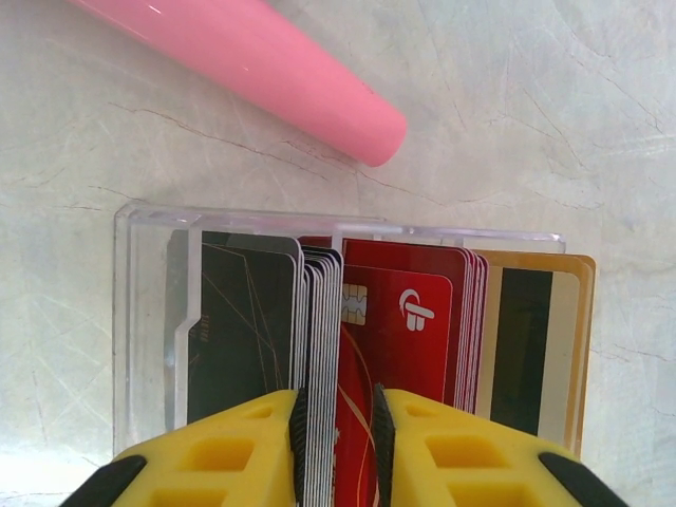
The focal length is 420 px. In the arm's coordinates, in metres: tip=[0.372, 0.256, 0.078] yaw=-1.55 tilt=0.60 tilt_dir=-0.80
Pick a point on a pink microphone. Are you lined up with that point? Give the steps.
Pink microphone: at (238, 42)
Going straight down, the gripper lands at: (332, 405)
Gap right in the picture ≈ -0.013 m
Gap up in the picture ≈ 0.090 m
Picture right, in the arm's axes = (cos(yaw), sin(yaw)) = (cos(-1.55), sin(-1.55)) = (0.021, -1.000)
Picture up, in the arm's axes = (-sin(yaw), cos(yaw)) = (1.000, 0.021)
Move = gap right × picture right + gap up × picture up = -0.013 × (0.021, -1.000) + 0.090 × (1.000, 0.021) = (0.090, 0.015) m
Goal = tip + move = (0.372, 0.256) + (0.090, 0.015) = (0.462, 0.271) m
Length of the move = √(0.090² + 0.015²) = 0.091 m
Lined up (within 0.02 m)? 0.091 ≥ 0.02, so no
